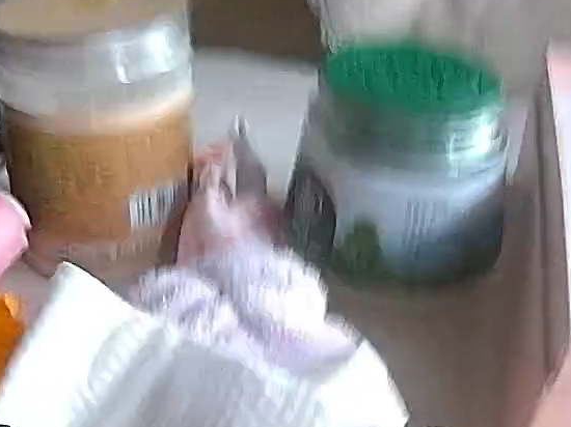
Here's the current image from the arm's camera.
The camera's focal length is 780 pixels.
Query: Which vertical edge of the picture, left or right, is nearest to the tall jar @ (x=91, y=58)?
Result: left
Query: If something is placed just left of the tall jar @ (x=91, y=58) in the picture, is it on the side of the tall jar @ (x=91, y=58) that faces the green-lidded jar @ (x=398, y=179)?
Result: no
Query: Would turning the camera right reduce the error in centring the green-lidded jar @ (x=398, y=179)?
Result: yes
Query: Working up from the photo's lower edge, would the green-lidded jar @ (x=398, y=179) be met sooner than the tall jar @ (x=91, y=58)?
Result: yes
